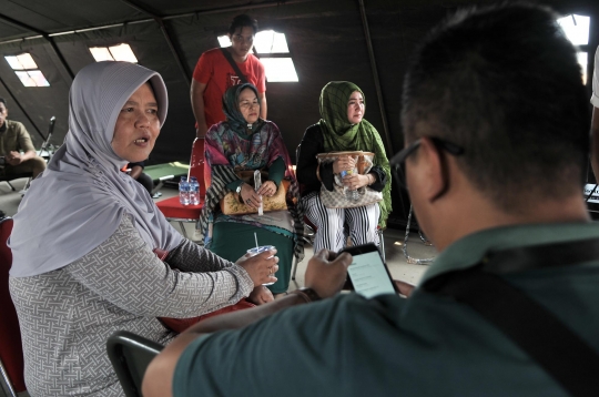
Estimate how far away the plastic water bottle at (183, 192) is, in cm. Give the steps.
Endpoints: (184, 176), (183, 205)
Real size ~ 21.5 cm
Size in pixels = sqrt((184 - 183)**2 + (205 - 176)**2) = 29 px
Focal length ~ 500 px
Distance from the camera = focal length * real size / size in pixels = 500 * 21.5 / 29 = 370.7 cm
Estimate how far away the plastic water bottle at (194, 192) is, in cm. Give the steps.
Endpoints: (194, 176), (194, 205)
Real size ~ 21.4 cm
Size in pixels = 205 - 176 = 29 px
Distance from the camera = focal length * real size / size in pixels = 500 * 21.4 / 29 = 369.0 cm
